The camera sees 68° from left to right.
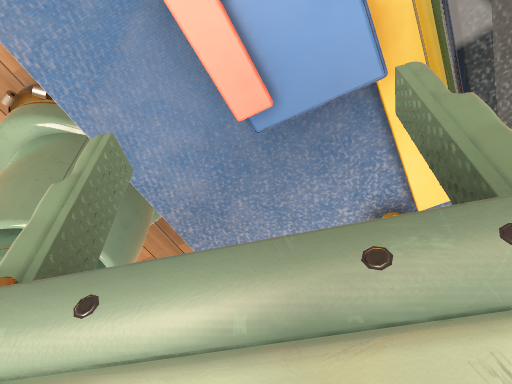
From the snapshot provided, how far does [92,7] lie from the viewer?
288mm

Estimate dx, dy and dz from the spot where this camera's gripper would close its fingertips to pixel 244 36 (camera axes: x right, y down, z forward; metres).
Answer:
(-0.006, -0.076, 0.101)

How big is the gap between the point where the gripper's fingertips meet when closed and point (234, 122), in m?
0.21

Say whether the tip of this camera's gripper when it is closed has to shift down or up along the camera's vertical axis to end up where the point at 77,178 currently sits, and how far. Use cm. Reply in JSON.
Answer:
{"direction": "down", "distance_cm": 2.3}

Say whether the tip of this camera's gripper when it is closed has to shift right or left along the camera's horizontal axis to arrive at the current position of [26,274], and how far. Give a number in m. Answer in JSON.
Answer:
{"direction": "left", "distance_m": 0.058}

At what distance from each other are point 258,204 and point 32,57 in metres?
0.25

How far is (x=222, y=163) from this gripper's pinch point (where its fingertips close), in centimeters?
23.4

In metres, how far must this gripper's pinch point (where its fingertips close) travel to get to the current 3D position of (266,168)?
0.24

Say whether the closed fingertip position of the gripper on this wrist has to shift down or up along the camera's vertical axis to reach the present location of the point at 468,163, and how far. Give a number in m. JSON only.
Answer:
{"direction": "down", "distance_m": 0.021}

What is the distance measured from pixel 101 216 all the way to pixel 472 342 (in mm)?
118

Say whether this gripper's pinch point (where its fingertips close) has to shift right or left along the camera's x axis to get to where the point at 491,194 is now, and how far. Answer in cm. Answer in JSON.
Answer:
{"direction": "right", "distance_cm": 5.3}

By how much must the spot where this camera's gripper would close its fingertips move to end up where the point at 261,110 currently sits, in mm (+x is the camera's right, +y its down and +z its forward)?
(5, -32, 123)

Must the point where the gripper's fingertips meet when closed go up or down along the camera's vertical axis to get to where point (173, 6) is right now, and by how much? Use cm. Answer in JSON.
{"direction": "up", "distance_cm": 8.5}

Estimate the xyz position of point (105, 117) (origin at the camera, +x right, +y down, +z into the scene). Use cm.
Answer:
(-13.8, -6.9, 34.7)

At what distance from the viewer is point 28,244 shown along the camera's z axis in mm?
106

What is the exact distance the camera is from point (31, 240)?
107 mm

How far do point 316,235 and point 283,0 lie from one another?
214mm

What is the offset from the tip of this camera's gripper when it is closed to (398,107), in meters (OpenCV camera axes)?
(0.055, -0.004, -0.008)

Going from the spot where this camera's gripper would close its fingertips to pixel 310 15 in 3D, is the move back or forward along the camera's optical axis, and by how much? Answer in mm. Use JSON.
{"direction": "forward", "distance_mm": 92}

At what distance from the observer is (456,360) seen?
1.76 inches
